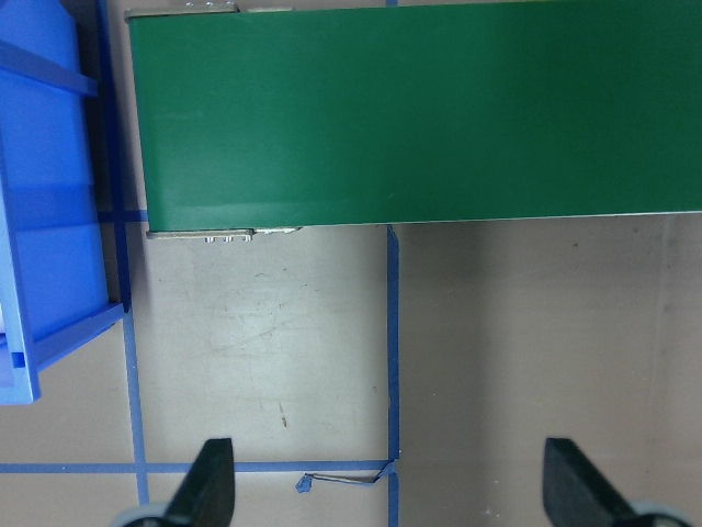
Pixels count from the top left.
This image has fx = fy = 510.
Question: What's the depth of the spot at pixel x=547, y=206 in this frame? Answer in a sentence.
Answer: The distance from the camera to the spot at pixel x=547, y=206 is 369 mm.

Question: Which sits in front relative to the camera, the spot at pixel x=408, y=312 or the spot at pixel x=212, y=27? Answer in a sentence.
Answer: Of the spot at pixel x=408, y=312 and the spot at pixel x=212, y=27, the shallower in depth is the spot at pixel x=212, y=27.

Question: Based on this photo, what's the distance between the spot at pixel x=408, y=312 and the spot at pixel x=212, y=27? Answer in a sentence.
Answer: A straight line from the spot at pixel x=408, y=312 to the spot at pixel x=212, y=27 would be 274 mm long.

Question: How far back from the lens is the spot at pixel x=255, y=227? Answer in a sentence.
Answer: From the lens, the spot at pixel x=255, y=227 is about 374 mm away.

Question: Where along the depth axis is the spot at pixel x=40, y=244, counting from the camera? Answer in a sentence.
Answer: The spot at pixel x=40, y=244 is at a depth of 352 mm.

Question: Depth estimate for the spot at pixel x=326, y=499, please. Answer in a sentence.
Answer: From the viewpoint of this photo, the spot at pixel x=326, y=499 is 484 mm away.

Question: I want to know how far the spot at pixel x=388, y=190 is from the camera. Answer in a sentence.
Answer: The distance from the camera to the spot at pixel x=388, y=190 is 369 mm.

